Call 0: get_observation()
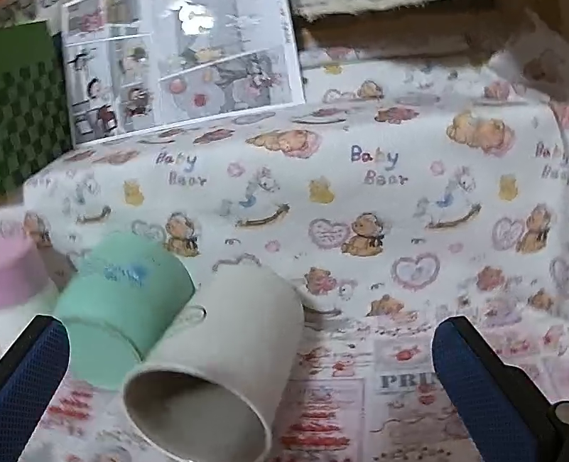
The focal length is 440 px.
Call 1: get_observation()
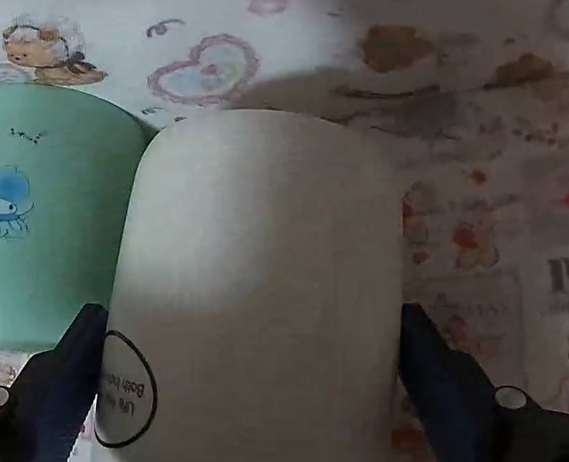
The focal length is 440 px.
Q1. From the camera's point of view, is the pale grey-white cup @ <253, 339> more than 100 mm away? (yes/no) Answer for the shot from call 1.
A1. no

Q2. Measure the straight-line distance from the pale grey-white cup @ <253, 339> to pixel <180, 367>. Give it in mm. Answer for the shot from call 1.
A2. approximately 16 mm

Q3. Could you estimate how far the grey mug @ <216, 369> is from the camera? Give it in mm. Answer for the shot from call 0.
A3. approximately 196 mm

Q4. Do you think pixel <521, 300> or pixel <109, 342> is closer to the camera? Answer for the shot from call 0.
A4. pixel <109, 342>

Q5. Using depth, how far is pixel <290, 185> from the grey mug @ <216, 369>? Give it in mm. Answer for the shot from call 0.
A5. approximately 138 mm

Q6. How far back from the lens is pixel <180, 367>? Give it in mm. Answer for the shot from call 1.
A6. approximately 82 mm

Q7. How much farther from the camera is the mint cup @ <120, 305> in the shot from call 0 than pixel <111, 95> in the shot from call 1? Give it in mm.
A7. 128 mm

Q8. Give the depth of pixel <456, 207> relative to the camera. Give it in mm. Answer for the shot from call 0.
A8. approximately 285 mm

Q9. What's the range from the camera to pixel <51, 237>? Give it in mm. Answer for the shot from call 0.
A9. approximately 333 mm

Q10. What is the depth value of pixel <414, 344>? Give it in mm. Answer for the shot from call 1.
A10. approximately 101 mm

